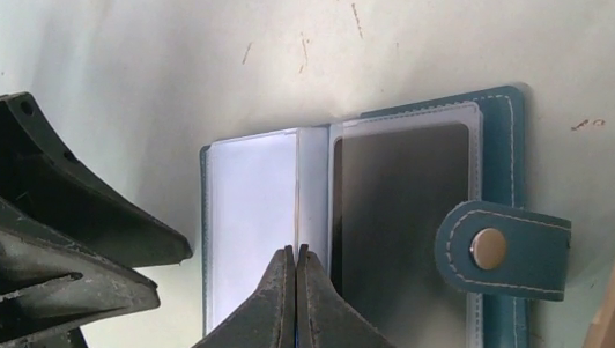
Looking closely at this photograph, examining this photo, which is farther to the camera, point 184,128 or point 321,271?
point 184,128

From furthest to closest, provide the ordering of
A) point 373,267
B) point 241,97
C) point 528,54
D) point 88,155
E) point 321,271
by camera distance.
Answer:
point 88,155
point 241,97
point 373,267
point 528,54
point 321,271

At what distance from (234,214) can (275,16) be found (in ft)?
0.305

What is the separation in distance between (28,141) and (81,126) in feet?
0.435

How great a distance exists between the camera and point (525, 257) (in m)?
0.120

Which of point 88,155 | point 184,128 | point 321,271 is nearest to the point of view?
point 321,271

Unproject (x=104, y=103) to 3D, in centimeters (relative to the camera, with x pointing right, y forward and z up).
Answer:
(-14.2, 35.0, 4.9)

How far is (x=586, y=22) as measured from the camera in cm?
14.2

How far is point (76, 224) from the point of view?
255mm

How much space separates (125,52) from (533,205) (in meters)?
0.282

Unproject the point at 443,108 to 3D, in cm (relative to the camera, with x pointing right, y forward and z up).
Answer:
(4.4, 16.3, 2.1)

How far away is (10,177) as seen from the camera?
248 mm

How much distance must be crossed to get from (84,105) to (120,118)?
0.208ft

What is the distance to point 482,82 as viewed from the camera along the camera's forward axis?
0.529ft

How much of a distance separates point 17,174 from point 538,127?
239 millimetres

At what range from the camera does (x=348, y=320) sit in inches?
3.60

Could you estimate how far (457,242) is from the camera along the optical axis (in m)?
0.112

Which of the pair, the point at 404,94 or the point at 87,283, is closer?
the point at 404,94

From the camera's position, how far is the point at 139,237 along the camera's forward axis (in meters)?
0.254

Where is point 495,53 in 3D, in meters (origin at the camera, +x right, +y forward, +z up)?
(0.059, 0.160, 0.038)

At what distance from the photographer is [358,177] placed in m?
0.182

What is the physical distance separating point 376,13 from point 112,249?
6.89 inches

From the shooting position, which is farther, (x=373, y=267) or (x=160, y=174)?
(x=160, y=174)
